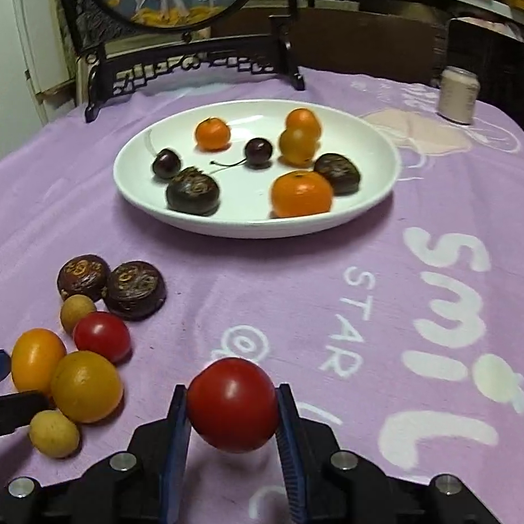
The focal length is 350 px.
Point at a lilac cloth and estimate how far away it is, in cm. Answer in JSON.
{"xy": [353, 300], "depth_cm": 20.5}
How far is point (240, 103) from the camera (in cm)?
36.2
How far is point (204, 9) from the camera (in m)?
0.436
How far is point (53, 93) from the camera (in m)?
1.178
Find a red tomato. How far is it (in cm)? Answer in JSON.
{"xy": [233, 404], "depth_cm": 9.8}
